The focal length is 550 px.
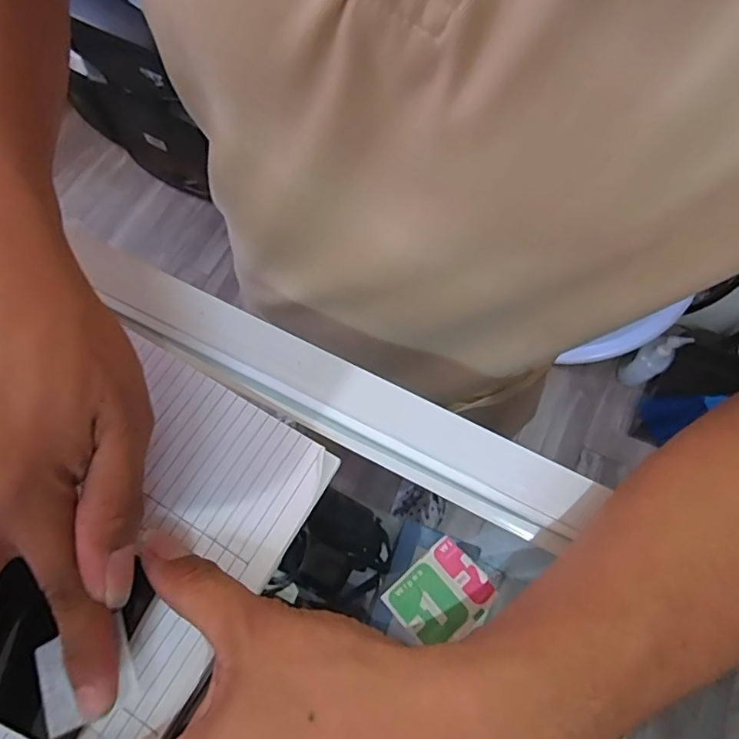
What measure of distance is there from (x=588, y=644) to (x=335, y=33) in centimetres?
21.0

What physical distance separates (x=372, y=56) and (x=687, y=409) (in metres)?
1.298

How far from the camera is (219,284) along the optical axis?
146.2 cm

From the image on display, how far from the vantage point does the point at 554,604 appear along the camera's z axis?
0.194 m

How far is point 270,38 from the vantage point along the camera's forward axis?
18.1 cm

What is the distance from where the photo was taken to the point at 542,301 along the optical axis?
25.8 centimetres

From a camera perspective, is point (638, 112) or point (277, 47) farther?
point (277, 47)

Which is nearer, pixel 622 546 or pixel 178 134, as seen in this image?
pixel 622 546

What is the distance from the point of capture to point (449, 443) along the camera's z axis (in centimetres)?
27.0

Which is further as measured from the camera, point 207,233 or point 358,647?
point 207,233

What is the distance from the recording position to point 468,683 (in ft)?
0.556

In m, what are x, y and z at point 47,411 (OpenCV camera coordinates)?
(-0.112, 0.015, 0.192)

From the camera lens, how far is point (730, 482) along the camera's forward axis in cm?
20.3

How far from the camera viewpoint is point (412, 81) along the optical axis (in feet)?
0.572

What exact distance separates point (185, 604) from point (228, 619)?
2.0 cm

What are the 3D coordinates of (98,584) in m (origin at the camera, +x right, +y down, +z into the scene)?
(-0.099, 0.078, 0.201)

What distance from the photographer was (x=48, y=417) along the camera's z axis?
0.628ft

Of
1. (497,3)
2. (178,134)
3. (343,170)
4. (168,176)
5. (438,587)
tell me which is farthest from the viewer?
(168,176)

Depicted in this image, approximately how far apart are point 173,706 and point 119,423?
115mm

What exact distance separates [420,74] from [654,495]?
17.8cm

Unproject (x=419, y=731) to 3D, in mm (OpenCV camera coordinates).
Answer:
(15, 109, 165)

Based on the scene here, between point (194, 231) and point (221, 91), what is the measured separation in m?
1.376

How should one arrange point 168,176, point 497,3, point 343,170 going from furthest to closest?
point 168,176
point 343,170
point 497,3
